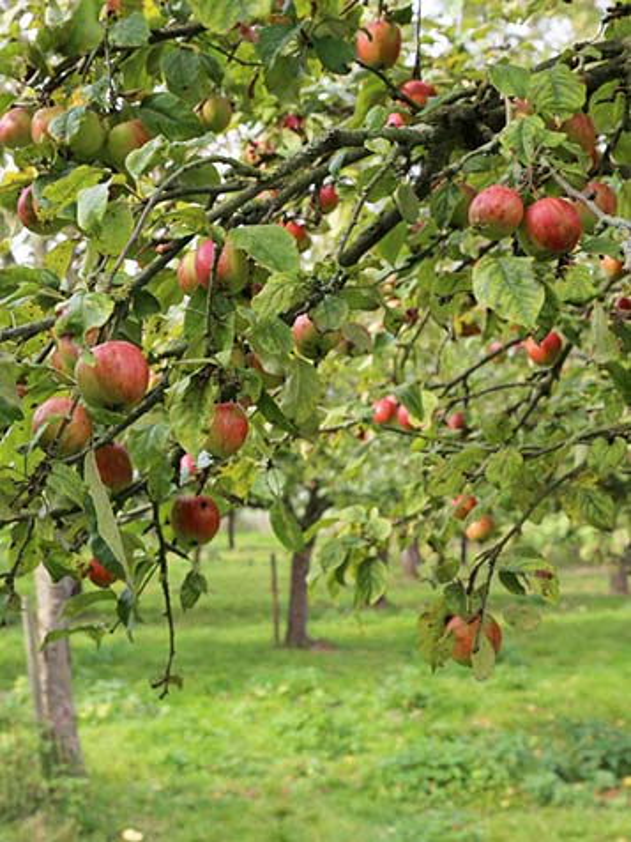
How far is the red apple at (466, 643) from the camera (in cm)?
193.3
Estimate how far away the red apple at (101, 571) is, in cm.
184.9
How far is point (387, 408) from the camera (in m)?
3.021
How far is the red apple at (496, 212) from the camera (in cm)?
132.8
